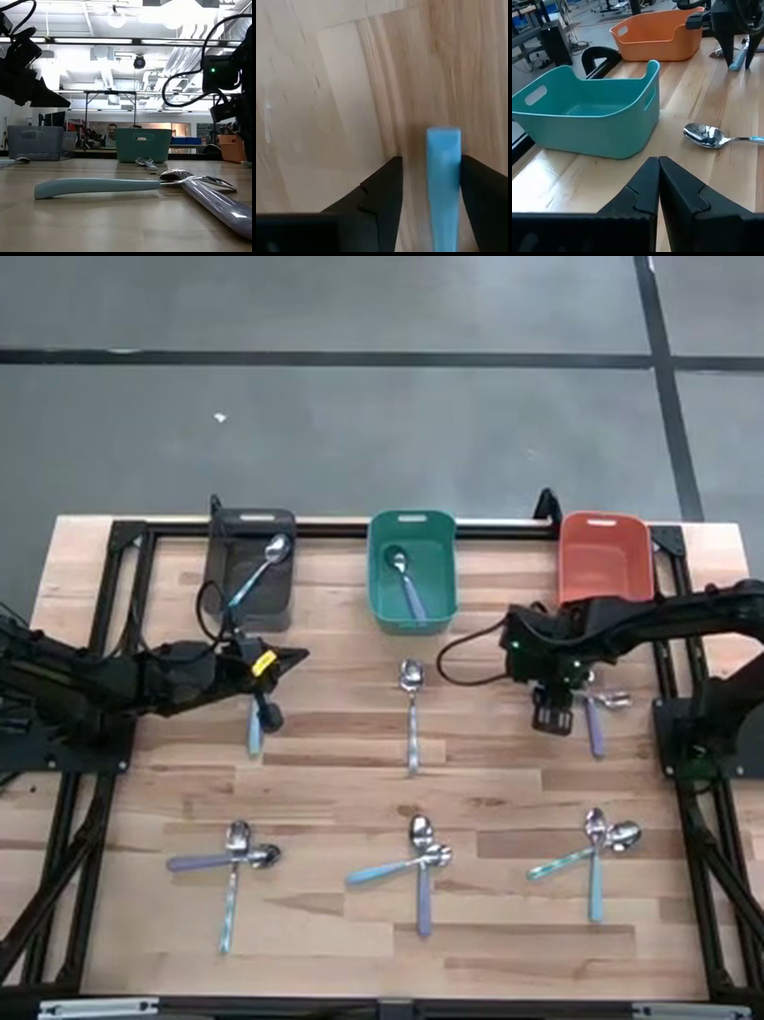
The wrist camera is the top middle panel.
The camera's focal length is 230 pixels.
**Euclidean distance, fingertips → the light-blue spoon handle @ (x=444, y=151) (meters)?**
0.023 meters.

